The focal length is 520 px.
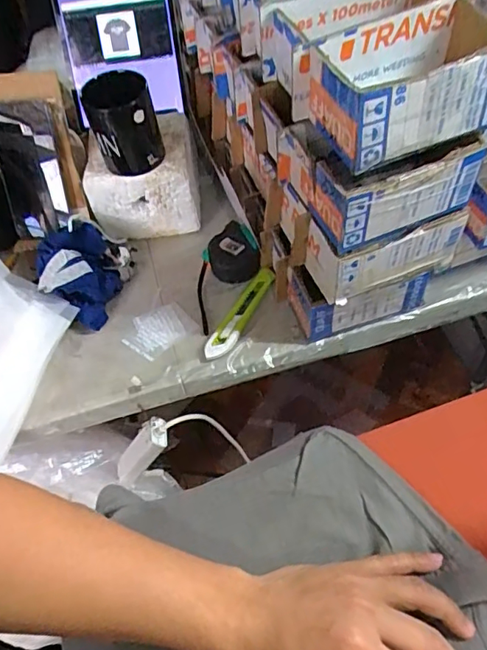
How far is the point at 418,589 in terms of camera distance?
0.340 metres

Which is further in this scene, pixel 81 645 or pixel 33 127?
pixel 33 127

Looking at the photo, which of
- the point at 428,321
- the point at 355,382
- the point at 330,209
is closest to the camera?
the point at 330,209

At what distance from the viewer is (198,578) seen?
341mm

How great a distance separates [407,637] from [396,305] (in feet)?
1.373

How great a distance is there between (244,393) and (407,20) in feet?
3.464

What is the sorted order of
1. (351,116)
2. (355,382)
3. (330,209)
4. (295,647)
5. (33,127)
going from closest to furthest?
(295,647) < (351,116) < (330,209) < (33,127) < (355,382)

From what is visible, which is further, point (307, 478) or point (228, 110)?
point (228, 110)

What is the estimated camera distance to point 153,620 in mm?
322

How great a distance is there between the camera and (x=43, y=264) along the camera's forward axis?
2.364 ft

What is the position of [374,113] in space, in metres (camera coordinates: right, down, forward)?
(0.106, -0.170, 0.424)

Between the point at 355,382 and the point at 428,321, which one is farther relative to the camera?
the point at 355,382

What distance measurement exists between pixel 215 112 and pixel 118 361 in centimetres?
37.8

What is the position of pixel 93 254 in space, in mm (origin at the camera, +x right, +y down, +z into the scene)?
(-212, -99, 750)

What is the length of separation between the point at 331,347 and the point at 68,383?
0.341 meters

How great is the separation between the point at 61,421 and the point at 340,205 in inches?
16.69

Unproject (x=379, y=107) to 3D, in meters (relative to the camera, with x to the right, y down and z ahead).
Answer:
(0.108, -0.173, 0.420)

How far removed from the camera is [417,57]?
51.4 centimetres

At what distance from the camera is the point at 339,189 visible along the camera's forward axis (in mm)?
481

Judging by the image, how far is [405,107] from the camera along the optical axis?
16.93 inches

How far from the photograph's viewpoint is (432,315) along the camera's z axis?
0.696 metres

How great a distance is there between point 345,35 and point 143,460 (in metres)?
0.573

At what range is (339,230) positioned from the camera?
517 millimetres
